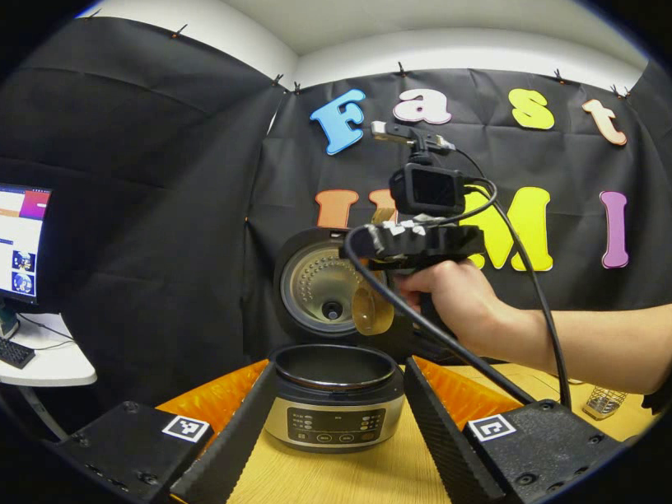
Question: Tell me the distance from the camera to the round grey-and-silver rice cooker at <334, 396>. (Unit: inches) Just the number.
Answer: 10.1

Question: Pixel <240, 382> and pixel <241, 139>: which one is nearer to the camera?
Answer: pixel <240, 382>

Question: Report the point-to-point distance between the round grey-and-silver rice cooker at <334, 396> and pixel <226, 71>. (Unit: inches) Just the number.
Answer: 52.3

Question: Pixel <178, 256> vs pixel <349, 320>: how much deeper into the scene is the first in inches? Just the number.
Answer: 11.4

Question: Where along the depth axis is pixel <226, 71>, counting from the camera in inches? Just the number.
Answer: 31.9

